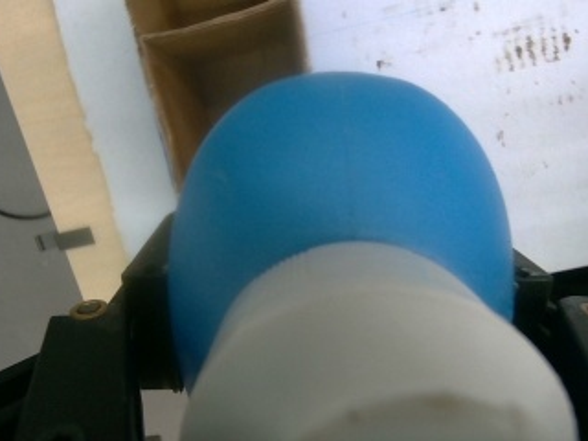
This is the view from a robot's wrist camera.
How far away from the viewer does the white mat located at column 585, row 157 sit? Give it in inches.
16.7 in
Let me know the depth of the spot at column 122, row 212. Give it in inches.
17.2 in
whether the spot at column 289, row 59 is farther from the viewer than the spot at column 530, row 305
yes
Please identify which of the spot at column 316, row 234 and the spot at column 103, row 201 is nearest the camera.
the spot at column 316, row 234
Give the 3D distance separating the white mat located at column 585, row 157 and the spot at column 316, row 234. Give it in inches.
18.3 in
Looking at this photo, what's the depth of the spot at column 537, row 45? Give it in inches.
15.6 in
